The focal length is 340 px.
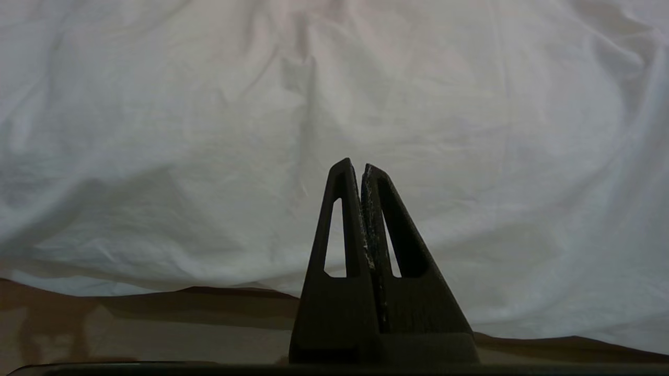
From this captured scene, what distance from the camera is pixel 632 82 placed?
319mm

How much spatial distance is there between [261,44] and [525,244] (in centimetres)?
31.6

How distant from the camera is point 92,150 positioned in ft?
1.02

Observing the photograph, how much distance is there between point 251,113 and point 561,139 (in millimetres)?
278

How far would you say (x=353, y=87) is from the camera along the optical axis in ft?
0.99

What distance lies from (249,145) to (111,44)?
192 mm

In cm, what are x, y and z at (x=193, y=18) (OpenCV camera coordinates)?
(-16.1, -19.3, 37.4)

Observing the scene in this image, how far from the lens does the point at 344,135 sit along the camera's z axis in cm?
29.2

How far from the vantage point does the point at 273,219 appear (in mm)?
314

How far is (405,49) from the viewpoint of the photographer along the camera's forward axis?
1.061 feet

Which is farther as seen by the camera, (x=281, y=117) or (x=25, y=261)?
(x=25, y=261)

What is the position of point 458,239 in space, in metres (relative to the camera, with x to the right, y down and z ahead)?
(0.106, 0.043, 0.298)

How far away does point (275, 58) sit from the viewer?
32.2cm

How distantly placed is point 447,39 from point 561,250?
22.3 cm

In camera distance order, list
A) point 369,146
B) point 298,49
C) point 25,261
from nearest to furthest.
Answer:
point 369,146, point 298,49, point 25,261

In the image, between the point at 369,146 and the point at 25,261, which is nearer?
the point at 369,146

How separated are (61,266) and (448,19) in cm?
50.0

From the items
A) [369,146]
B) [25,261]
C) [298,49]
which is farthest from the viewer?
[25,261]

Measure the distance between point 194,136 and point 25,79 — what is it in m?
0.21

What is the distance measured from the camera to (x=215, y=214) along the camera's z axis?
31.3 cm

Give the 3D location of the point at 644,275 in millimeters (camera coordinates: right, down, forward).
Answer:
(276, 76, 302)

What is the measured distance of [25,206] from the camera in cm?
35.0

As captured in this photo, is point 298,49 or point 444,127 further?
point 298,49
